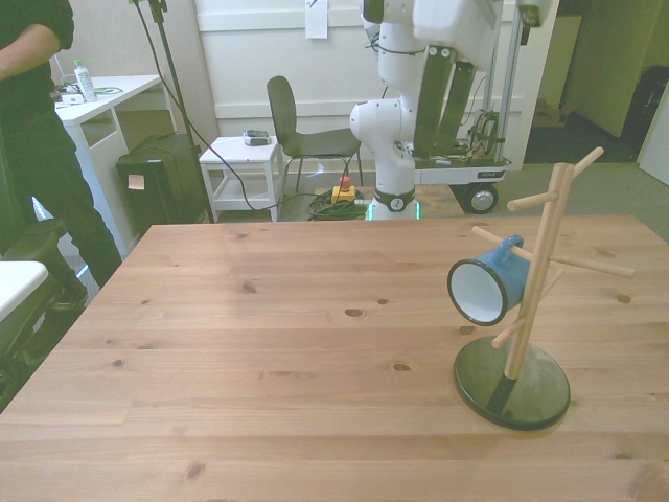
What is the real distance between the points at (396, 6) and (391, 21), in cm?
3.8
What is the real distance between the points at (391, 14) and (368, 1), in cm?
5.0
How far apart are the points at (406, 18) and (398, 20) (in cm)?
1.5
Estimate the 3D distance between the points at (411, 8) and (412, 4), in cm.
0.8
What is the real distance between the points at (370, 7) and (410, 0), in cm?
7.5
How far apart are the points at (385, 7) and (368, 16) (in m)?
0.037
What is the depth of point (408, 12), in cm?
78.9
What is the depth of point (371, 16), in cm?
80.3
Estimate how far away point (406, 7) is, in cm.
78.2
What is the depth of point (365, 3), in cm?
78.8
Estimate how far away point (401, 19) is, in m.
0.808
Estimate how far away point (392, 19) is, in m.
0.809
